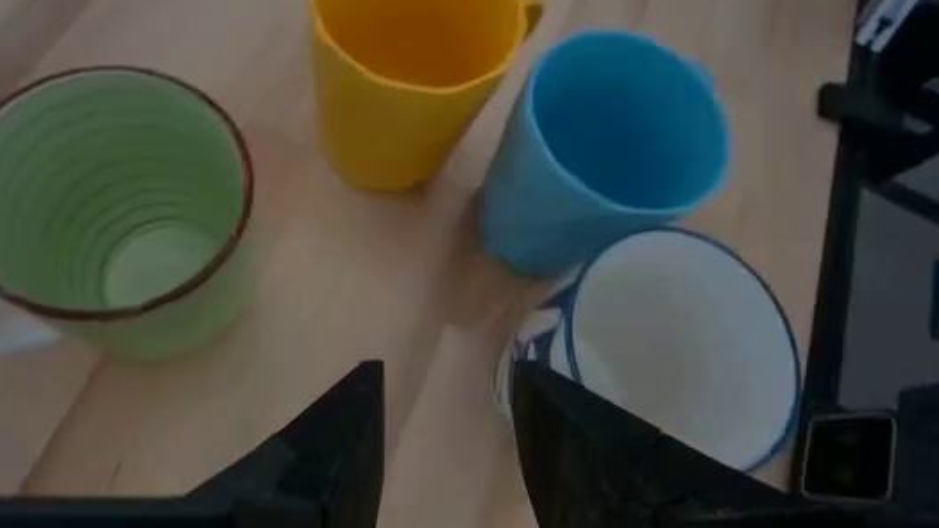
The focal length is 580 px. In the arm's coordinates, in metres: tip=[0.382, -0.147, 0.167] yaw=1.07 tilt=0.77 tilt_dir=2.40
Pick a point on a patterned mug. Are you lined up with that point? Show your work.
Patterned mug: at (668, 348)
Where the gripper would land if lowered vertically: (344, 472)
Gap right in the picture ≈ 0.106 m
Gap up in the picture ≈ 0.036 m
Picture right, in the arm's axes = (cos(yaw), sin(yaw)) = (cos(1.07), sin(1.07)) = (0.480, 0.877)
Picture up, in the arm's axes = (-sin(yaw), cos(yaw)) = (-0.877, 0.480)
Move = gap right · picture right + gap up · picture up = 0.106 · (0.480, 0.877) + 0.036 · (-0.877, 0.480) = (0.019, 0.110) m
Target = tip + move = (0.382, -0.147) + (0.019, 0.110) = (0.401, -0.037) m
Distance to move = √(0.019² + 0.110²) = 0.112 m
Lined up (within 0.02 m)? 0.112 ≥ 0.02, so no
